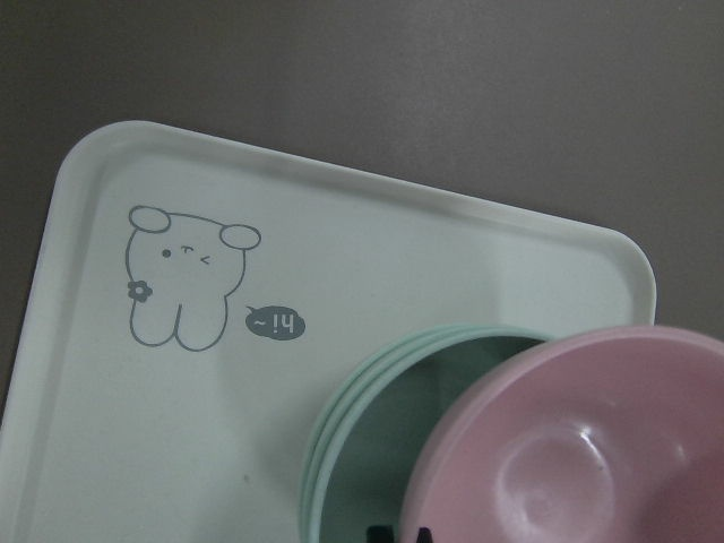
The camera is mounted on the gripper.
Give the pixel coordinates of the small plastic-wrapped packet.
Not in frame.
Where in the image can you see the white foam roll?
White foam roll not visible.
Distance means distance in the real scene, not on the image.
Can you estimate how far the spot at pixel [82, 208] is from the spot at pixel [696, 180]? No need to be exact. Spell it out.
Thirty-four centimetres.
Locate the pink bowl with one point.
[589, 454]
